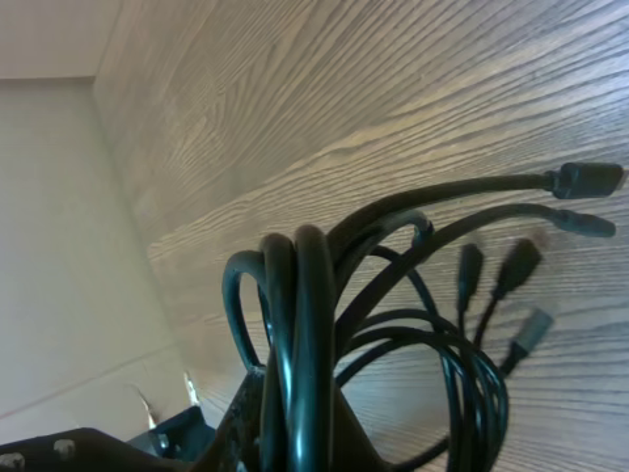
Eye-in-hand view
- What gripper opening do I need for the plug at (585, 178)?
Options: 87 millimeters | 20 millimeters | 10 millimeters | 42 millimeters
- 20 millimeters
